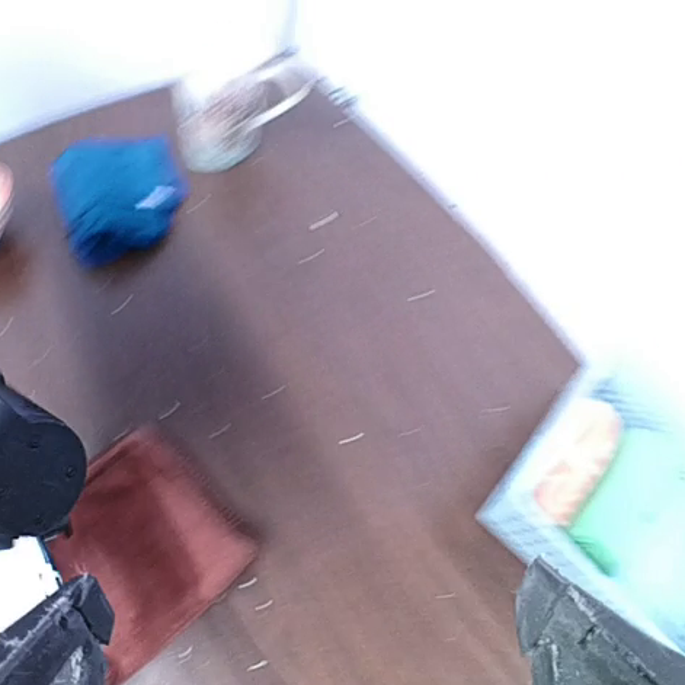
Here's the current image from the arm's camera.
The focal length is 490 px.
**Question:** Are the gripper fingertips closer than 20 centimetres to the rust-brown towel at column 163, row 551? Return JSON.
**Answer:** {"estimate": false}

